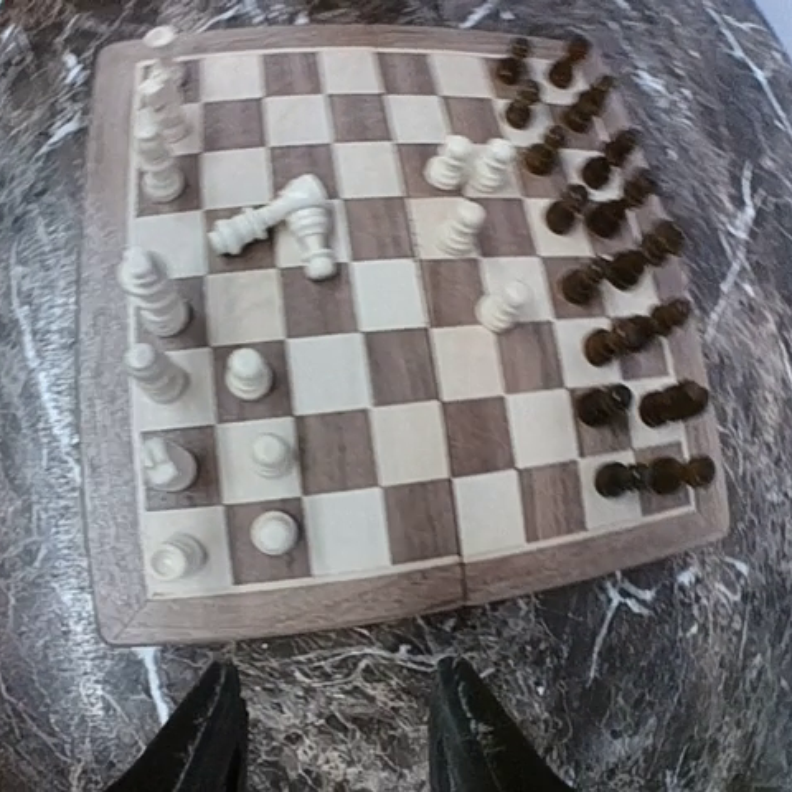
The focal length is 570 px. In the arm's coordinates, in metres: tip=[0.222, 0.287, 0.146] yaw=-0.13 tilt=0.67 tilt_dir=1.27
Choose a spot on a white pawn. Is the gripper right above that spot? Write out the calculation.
White pawn: pixel (459, 231)
Where the gripper would land: (299, 598)
Gap right in the picture ≈ 0.064 m
Gap up in the picture ≈ 0.144 m
Picture right, in the arm's axes = (cos(yaw), sin(yaw)) = (cos(-0.13), sin(-0.13)) = (0.992, -0.130)
Picture up, in the arm's axes = (-sin(yaw), cos(yaw)) = (0.130, 0.992)
Move = gap right × picture right + gap up × picture up = 0.064 × (0.992, -0.130) + 0.144 × (0.130, 0.992) = (0.082, 0.135) m
Target = tip + move = (0.222, 0.287) + (0.082, 0.135) = (0.304, 0.422) m
Length of the move = √(0.082² + 0.135²) = 0.158 m
Lined up (within 0.02 m)? 0.158 ≥ 0.02, so no
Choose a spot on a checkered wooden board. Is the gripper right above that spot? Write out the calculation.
Checkered wooden board: pixel (438, 494)
Where the gripper would land: (299, 598)
Gap right in the picture ≈ 0.053 m
Gap up in the picture ≈ 0.039 m
Picture right, in the arm's axes = (cos(yaw), sin(yaw)) = (cos(-0.13), sin(-0.13)) = (0.992, -0.130)
Picture up, in the arm's axes = (-sin(yaw), cos(yaw)) = (0.130, 0.992)
Move = gap right × picture right + gap up × picture up = 0.053 × (0.992, -0.130) + 0.039 × (0.130, 0.992) = (0.058, 0.032) m
Target = tip + move = (0.222, 0.287) + (0.058, 0.032) = (0.280, 0.319) m
Length of the move = √(0.058² + 0.032²) = 0.066 m
Lined up (within 0.02 m)? 0.066 ≥ 0.02, so no
